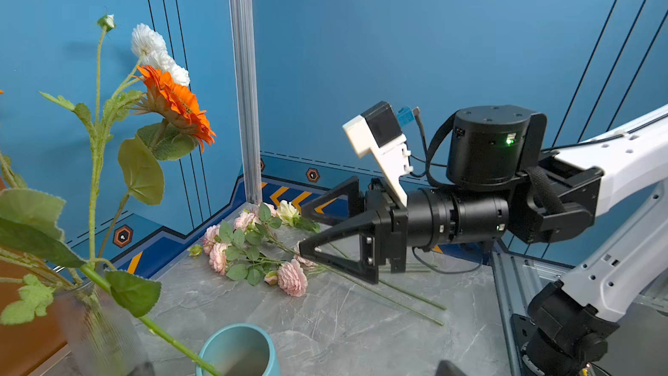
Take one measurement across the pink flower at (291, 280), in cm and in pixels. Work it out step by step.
Physical size ≈ 7.7 cm
Opposite edges: (283, 263), (300, 297)
Apparent size = √((300 - 283)² + (297 - 263)²) = 38 px
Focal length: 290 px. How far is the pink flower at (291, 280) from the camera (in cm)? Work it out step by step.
Depth = focal length × physical size / apparent size = 290 × 7.7 / 38 = 58.8 cm
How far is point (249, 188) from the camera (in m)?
0.985
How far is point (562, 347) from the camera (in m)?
0.410
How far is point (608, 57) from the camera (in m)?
0.517
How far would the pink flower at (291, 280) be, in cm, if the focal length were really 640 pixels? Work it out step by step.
Depth = focal length × physical size / apparent size = 640 × 7.7 / 38 = 129.7 cm
